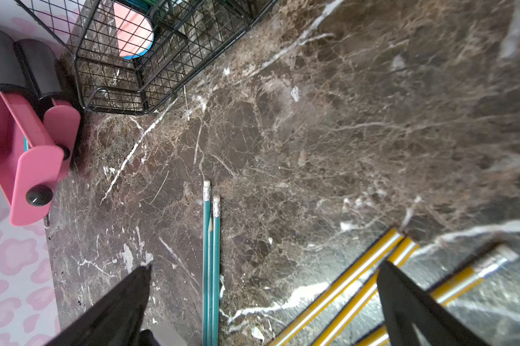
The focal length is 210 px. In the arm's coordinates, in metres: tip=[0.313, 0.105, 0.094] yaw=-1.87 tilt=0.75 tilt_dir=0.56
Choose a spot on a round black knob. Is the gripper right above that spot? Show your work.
Round black knob: at (39, 195)
Going straight down, the gripper lands at: (321, 228)
Offset right in the image ~ -0.408 m
Offset up in the image ~ -0.009 m (measured parallel to the ground, though from here the point appears above the landing spot)
Image right, in the arm's axes = (cos(yaw), sin(yaw)) = (cos(-1.87), sin(-1.87)) = (-0.295, -0.956)
Image up, in the arm's axes = (-sin(yaw), cos(yaw)) = (0.956, -0.295)
Move = offset right * image right + offset up * image up = -0.408 * (-0.295, -0.956) + (-0.009) * (0.956, -0.295) = (0.112, 0.393) m
Target = tip + move = (0.313, 0.105) + (0.112, 0.393) = (0.425, 0.498) m
Distance to move = sqrt(0.112**2 + 0.393**2) = 0.409 m
Lined up (within 0.02 m)? 0.409 >= 0.02, so no
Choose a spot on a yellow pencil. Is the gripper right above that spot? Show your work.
Yellow pencil: at (385, 244)
Going straight down, the gripper lands at: (321, 228)
Offset right in the image ~ 0.041 m
Offset up in the image ~ -0.002 m
Image right, in the arm's axes = (cos(yaw), sin(yaw)) = (cos(-1.87), sin(-1.87)) = (-0.295, -0.956)
Image up, in the arm's axes = (-sin(yaw), cos(yaw)) = (0.956, -0.295)
Move = offset right * image right + offset up * image up = 0.041 * (-0.295, -0.956) + (-0.002) * (0.956, -0.295) = (-0.014, -0.039) m
Target = tip + move = (0.313, 0.105) + (-0.014, -0.039) = (0.299, 0.066) m
Distance to move = sqrt((-0.014)**2 + (-0.039)**2) = 0.041 m
Lined up (within 0.02 m)? 0.041 >= 0.02, so no
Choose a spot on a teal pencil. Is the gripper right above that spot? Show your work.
Teal pencil: at (207, 183)
Going straight down, the gripper lands at: (321, 228)
Offset right in the image ~ -0.117 m
Offset up in the image ~ 0.024 m
Image right, in the arm's axes = (cos(yaw), sin(yaw)) = (cos(-1.87), sin(-1.87)) = (-0.295, -0.956)
Image up, in the arm's axes = (-sin(yaw), cos(yaw)) = (0.956, -0.295)
Move = offset right * image right + offset up * image up = -0.117 * (-0.295, -0.956) + 0.024 * (0.956, -0.295) = (0.057, 0.105) m
Target = tip + move = (0.313, 0.105) + (0.057, 0.105) = (0.370, 0.210) m
Distance to move = sqrt(0.057**2 + 0.105**2) = 0.119 m
Lined up (within 0.02 m)? 0.119 >= 0.02, so no
